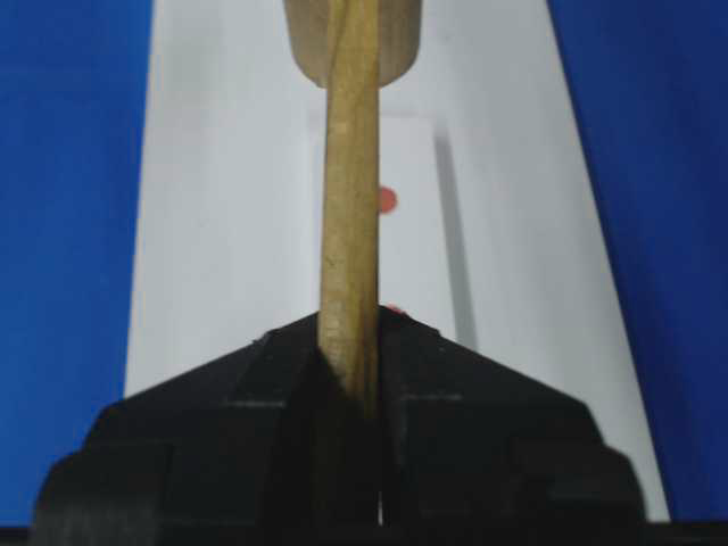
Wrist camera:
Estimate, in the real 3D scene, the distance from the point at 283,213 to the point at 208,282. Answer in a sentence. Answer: The distance from the point at 283,213 to the point at 208,282 is 0.050 m.
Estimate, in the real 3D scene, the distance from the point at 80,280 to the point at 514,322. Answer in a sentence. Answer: The distance from the point at 80,280 to the point at 514,322 is 0.196 m.
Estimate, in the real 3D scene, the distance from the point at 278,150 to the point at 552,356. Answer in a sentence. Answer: The distance from the point at 278,150 to the point at 552,356 is 0.165 m.
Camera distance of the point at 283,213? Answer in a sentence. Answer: The point at 283,213 has a depth from the camera of 0.352 m.
